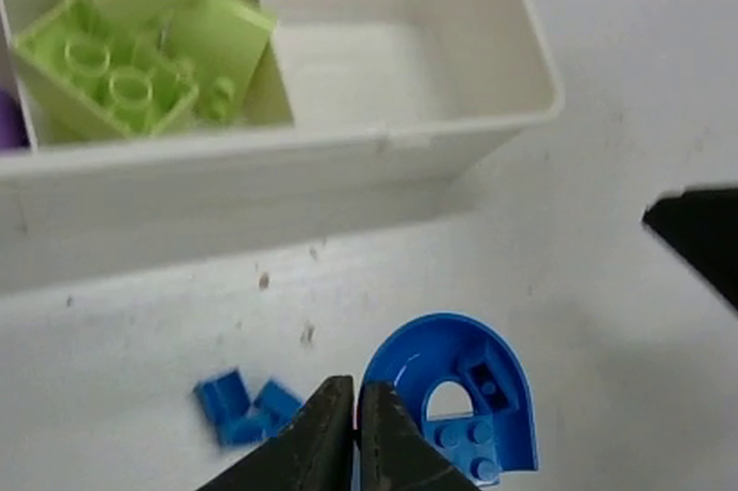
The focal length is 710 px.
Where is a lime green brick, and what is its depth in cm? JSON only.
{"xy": [98, 81], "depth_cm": 21.9}
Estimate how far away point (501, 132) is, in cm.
27.1
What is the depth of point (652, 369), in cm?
34.3
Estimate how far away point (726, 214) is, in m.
0.22
